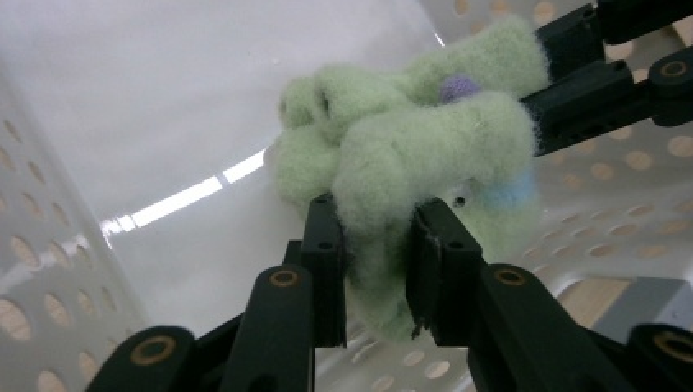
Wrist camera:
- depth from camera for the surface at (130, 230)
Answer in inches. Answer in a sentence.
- The camera is separated from the surface at (130, 230) by 5.2 in.
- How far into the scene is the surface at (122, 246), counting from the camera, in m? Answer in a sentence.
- Seen from the camera, the surface at (122, 246) lies at a depth of 0.129 m.
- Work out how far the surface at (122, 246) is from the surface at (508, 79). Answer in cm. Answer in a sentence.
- The straight-line distance between the surface at (122, 246) and the surface at (508, 79) is 14.1 cm.
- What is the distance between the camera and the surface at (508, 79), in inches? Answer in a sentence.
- The range from the camera to the surface at (508, 79) is 4.0 in.
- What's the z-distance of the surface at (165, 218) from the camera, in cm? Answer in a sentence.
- The camera sees the surface at (165, 218) at a depth of 13.5 cm.
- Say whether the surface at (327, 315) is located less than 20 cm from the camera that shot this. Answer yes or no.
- Yes.
